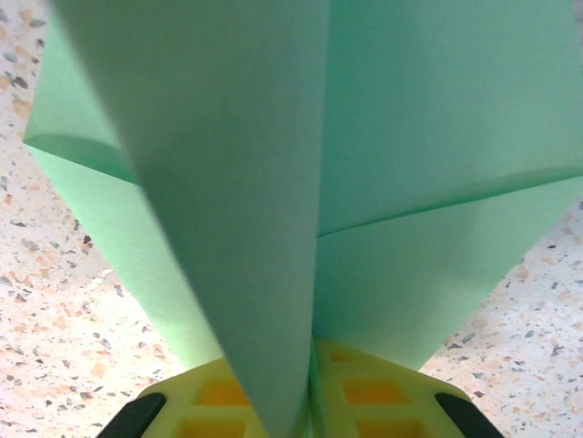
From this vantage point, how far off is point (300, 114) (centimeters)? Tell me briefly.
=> 7.0 centimeters from the camera.
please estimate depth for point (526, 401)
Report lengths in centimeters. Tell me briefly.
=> Approximately 10.0 centimeters.
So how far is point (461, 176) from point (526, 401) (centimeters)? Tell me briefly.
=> Close to 7.2 centimeters.
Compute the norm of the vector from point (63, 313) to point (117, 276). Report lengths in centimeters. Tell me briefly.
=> That's roughly 2.0 centimeters.
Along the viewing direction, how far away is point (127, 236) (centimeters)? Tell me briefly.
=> 8.0 centimeters or so.
